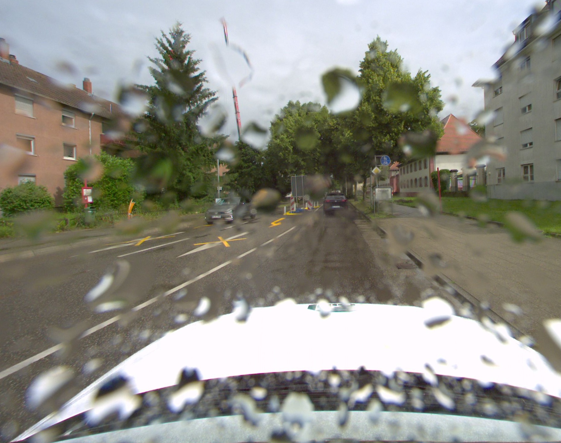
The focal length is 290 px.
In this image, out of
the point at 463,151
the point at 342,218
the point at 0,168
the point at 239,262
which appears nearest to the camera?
the point at 239,262

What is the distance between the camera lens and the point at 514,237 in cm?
739

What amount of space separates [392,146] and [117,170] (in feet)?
68.4

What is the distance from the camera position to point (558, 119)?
16229 mm

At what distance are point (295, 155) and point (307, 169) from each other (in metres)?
2.59

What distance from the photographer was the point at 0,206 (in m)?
20.0

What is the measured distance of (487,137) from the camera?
81.9ft

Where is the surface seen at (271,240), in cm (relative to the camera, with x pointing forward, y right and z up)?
(1009, -22, -61)

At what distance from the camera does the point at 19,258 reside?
905cm

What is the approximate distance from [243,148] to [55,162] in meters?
29.2

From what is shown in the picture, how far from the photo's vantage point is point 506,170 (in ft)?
73.0

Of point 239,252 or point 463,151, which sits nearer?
point 239,252

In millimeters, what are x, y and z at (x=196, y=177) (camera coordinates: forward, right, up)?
(28197, -7496, 4063)

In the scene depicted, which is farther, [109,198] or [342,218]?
[109,198]

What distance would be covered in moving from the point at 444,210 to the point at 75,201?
2562cm

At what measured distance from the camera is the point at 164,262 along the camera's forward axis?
7213 millimetres

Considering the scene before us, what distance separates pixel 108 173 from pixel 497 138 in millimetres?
32972

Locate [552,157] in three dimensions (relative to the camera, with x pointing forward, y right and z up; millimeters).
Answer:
(16920, 18754, 4222)

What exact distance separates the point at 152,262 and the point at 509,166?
27.4 m

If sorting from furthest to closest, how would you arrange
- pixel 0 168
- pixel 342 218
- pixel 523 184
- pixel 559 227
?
pixel 0 168 > pixel 523 184 > pixel 342 218 > pixel 559 227

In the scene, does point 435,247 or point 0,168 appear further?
point 0,168

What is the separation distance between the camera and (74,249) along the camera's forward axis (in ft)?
33.1

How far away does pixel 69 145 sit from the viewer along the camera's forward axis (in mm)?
27182
